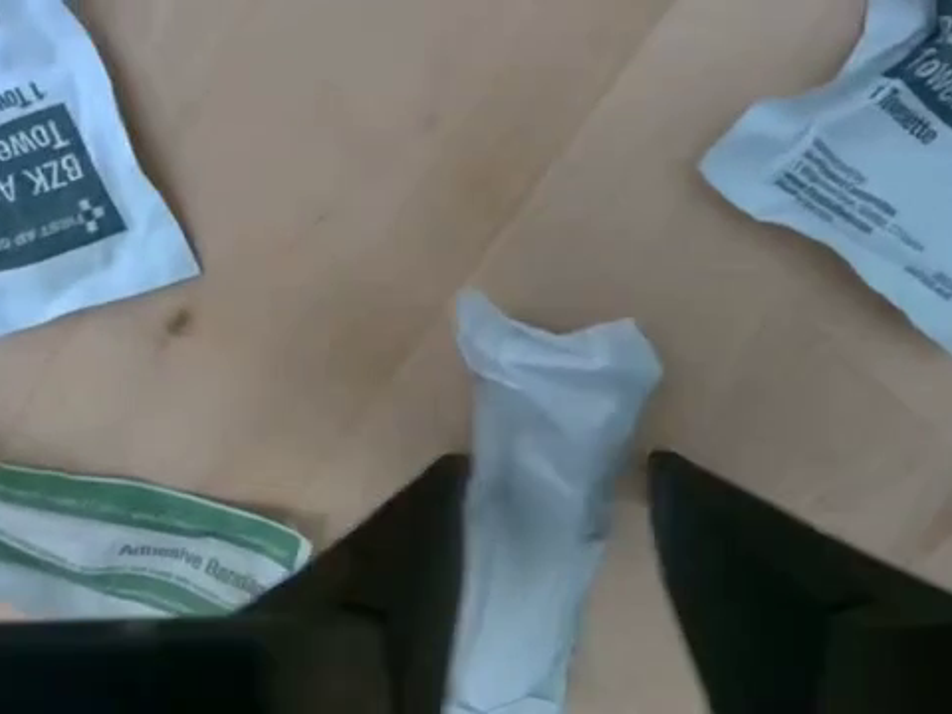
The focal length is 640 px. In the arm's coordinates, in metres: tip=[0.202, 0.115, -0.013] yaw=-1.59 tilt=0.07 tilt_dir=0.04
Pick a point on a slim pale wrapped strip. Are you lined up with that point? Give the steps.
Slim pale wrapped strip: at (538, 467)
Spot straight below the gripper: (552, 475)
Offset right in the picture ≈ -0.003 m
Offset up in the picture ≈ 0.005 m
Picture right, in the arm's axes = (cos(yaw), sin(yaw)) = (cos(-1.59), sin(-1.59)) = (-0.019, -1.000)
Picture up, in the arm's axes = (-sin(yaw), cos(yaw)) = (1.000, -0.019)
Move = offset right × picture right + offset up × picture up = -0.003 × (-0.019, -1.000) + 0.005 × (1.000, -0.019) = (0.005, 0.003) m
Target = tip + move = (0.202, 0.115) + (0.005, 0.003) = (0.207, 0.118) m
Distance to move = √(0.005² + 0.003²) = 0.006 m
Lined up (within 0.02 m)? 0.006 < 0.02, so yes
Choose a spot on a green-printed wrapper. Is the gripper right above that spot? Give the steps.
Green-printed wrapper: at (54, 524)
Spot straight below the gripper: (552, 475)
Offset right in the picture ≈ -0.086 m
Offset up in the picture ≈ -0.008 m
Picture right, in the arm's axes = (cos(yaw), sin(yaw)) = (cos(-1.59), sin(-1.59)) = (-0.019, -1.000)
Picture up, in the arm's axes = (-sin(yaw), cos(yaw)) = (1.000, -0.019)
Move = offset right × picture right + offset up × picture up = -0.086 × (-0.019, -1.000) + (-0.008) × (1.000, -0.019) = (-0.006, 0.086) m
Target = tip + move = (0.202, 0.115) + (-0.006, 0.086) = (0.196, 0.201) m
Distance to move = √((-0.006)² + 0.086²) = 0.086 m
Lined up (within 0.02 m)? 0.086 ≥ 0.02, so no
